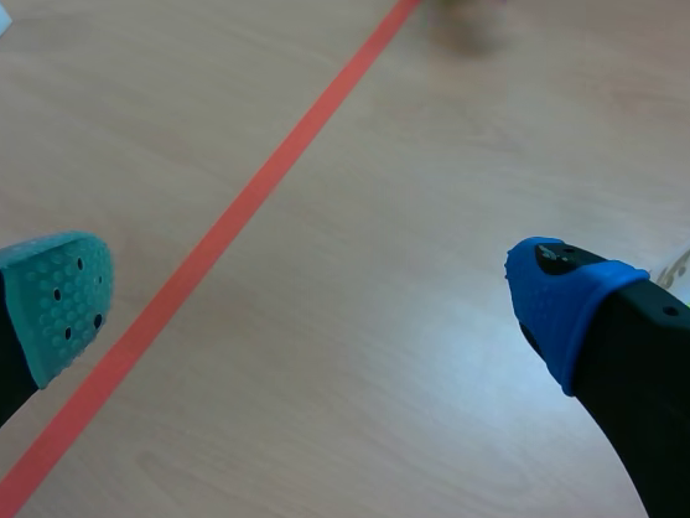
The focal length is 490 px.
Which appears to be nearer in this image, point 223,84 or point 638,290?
point 638,290

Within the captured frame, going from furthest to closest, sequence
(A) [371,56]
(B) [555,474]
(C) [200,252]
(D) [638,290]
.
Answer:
(A) [371,56] → (C) [200,252] → (B) [555,474] → (D) [638,290]

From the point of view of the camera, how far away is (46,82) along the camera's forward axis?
0.439 metres

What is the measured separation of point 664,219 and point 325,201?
0.261 meters

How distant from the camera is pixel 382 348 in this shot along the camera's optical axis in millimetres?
319

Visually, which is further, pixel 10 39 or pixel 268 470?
pixel 10 39

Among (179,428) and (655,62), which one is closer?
(179,428)

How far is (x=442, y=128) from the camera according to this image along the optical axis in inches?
16.04

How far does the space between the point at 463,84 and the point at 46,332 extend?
0.415 m

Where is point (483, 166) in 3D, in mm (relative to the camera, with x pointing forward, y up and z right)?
(388, 75, 112)

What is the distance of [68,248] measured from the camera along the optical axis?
93 millimetres

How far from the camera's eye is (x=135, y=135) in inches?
16.06

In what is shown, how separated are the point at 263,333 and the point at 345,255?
8.0 cm

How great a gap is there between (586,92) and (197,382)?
1.323 feet

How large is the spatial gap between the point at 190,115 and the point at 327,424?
28.4 centimetres

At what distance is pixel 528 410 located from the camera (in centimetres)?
29.8

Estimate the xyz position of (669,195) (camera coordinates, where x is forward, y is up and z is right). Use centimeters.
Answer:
(37.2, 5.0, 25.6)

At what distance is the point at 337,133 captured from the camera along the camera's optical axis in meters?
0.408

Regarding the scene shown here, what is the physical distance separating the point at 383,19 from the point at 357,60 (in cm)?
6.7

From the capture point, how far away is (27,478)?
0.937 ft

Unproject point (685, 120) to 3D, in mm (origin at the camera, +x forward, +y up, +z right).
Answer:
(407, 120, 297)

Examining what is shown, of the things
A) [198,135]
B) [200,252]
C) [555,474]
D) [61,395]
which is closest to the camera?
[555,474]

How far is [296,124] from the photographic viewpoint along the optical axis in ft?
1.356
